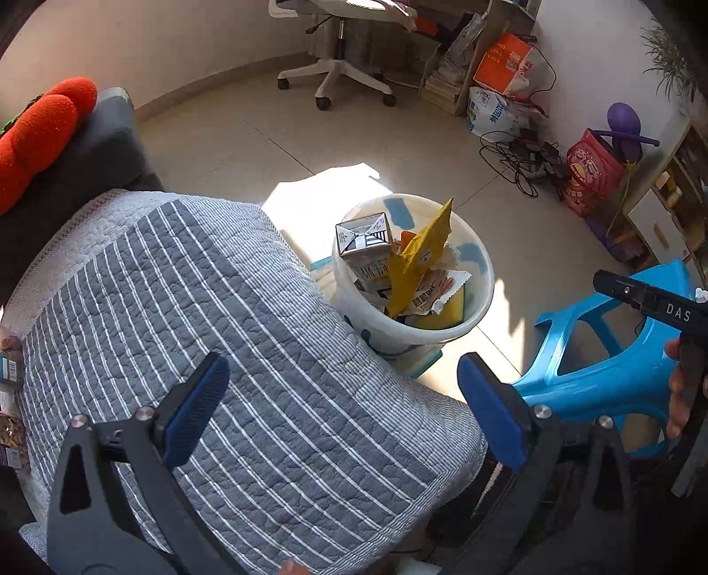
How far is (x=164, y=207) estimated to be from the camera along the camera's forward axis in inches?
11.85

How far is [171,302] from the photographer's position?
0.25m

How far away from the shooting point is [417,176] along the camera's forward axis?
76.8 cm

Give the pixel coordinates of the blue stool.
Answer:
[619, 376]

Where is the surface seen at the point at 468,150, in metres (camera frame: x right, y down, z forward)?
(0.487, -0.505, 0.896)

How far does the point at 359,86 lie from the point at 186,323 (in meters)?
1.29

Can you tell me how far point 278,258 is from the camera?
288 millimetres

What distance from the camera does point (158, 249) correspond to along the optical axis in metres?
0.28

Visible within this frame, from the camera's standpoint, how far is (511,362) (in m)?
0.52

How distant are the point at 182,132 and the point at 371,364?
1.07 m

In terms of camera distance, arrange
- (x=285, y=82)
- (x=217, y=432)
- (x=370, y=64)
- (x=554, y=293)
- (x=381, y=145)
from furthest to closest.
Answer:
(x=370, y=64)
(x=285, y=82)
(x=381, y=145)
(x=554, y=293)
(x=217, y=432)

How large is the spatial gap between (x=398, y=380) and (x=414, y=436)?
0.190 ft

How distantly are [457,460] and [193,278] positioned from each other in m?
0.33

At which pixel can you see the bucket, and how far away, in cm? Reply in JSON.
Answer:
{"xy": [479, 310], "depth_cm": 24.1}

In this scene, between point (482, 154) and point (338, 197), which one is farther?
point (482, 154)

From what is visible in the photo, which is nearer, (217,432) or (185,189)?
(217,432)

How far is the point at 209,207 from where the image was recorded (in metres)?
0.31

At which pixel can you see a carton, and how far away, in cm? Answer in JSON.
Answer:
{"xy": [365, 238], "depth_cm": 21.7}

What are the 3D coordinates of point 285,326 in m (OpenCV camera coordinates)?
(-0.054, 0.043, 0.252)

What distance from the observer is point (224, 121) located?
84.4cm

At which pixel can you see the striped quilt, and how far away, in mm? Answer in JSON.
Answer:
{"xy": [269, 376], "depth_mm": 231}
